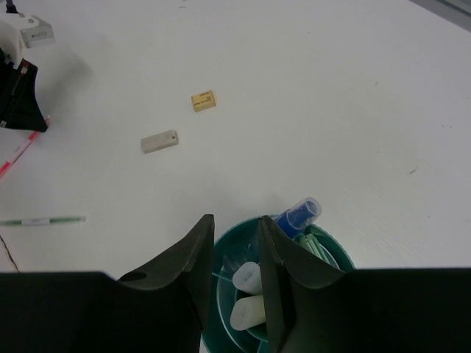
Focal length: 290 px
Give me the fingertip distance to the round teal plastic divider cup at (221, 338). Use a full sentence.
The round teal plastic divider cup at (221, 338) is located 7.1 in from the end effector's fingertips.
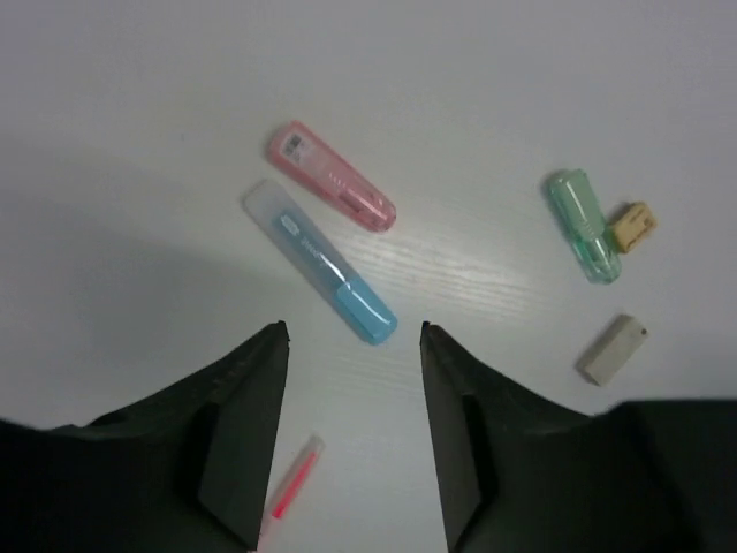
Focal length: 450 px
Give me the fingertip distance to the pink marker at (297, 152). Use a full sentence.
The pink marker at (297, 152) is located 5.7 in from the end effector's fingertips.
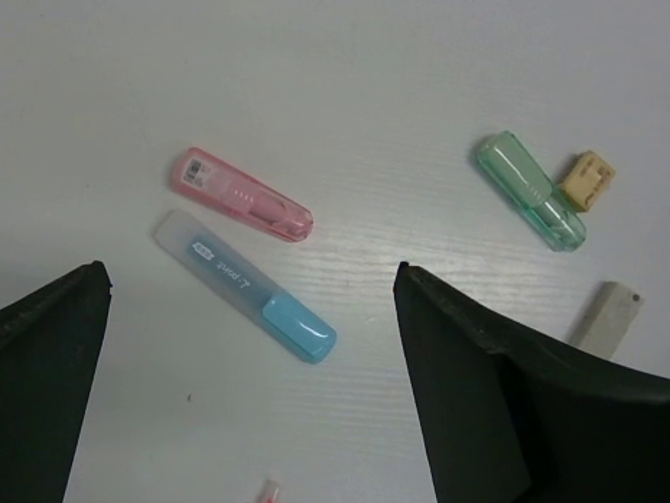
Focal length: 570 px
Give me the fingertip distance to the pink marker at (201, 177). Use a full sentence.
The pink marker at (201, 177) is located 7.0 in from the end effector's fingertips.
